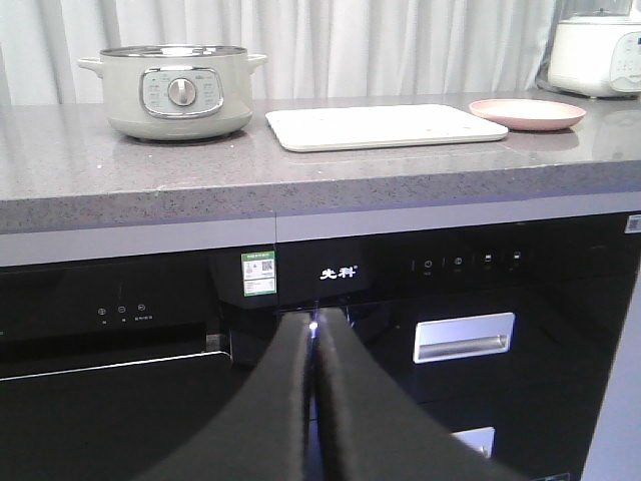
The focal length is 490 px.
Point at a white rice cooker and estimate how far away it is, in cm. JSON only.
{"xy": [595, 60], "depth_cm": 112.5}
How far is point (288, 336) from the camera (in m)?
0.101
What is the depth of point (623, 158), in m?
0.709
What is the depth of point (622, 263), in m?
0.786
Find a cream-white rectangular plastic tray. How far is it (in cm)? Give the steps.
Position in the image: (399, 120)
Endpoints: (274, 132), (487, 121)
Size in the image = sqrt((487 - 274)^2 + (132 - 121)^2) = 213 px
Real size: about 37.5 cm
Distance from the camera = focal length * real size / size in the image = 490 * 37.5 / 213 = 86.3 cm
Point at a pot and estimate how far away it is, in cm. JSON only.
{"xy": [167, 92], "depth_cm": 72.7}
